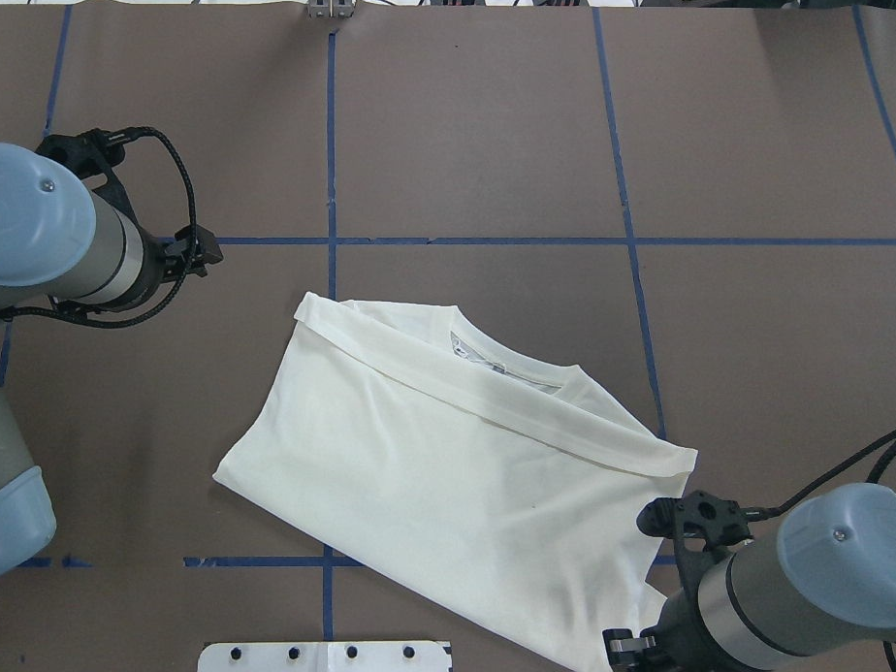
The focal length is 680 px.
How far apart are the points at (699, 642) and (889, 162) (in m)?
0.813
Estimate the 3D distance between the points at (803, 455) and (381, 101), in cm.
70.7
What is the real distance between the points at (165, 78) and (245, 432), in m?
0.539
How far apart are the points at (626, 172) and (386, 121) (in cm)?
34.2
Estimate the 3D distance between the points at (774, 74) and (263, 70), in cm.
75.6
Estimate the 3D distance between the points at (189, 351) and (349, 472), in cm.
25.2
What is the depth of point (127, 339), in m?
0.852
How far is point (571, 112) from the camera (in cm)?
98.0
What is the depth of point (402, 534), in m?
0.744
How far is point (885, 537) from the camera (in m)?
0.377
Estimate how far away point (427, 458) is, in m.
0.791
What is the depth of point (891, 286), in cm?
89.0
